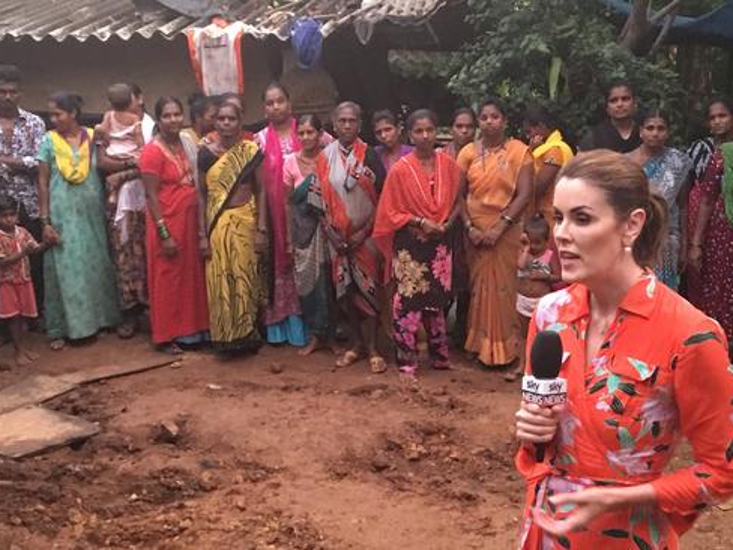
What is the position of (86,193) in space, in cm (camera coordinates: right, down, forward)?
(-200, -58, 656)

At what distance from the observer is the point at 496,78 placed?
6.40 m

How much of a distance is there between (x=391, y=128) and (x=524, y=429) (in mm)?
4344

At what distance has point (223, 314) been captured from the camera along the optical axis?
6213mm

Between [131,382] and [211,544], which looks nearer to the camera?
[211,544]

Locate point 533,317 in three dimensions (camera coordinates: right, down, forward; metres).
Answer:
(0.38, 0.10, 2.04)

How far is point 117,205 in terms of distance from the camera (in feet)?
21.6

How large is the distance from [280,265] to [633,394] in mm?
4785

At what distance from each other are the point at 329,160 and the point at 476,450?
2196 mm

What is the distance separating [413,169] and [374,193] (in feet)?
1.31

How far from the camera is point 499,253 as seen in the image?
232 inches

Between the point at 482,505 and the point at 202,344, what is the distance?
121 inches

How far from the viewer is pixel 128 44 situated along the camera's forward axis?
773 cm

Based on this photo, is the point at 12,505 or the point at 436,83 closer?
the point at 12,505

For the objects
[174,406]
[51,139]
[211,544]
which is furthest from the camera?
[51,139]

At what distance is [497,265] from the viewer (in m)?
5.92

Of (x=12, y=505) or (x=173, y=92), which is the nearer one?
(x=12, y=505)

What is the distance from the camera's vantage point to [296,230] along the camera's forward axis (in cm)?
619

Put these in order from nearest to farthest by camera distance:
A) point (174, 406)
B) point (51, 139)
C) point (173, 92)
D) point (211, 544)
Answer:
1. point (211, 544)
2. point (174, 406)
3. point (51, 139)
4. point (173, 92)

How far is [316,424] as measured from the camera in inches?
199

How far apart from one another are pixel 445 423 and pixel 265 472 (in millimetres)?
1108

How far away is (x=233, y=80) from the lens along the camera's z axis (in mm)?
6953

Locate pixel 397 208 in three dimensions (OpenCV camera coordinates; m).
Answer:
(0.20, -0.42, 5.76)
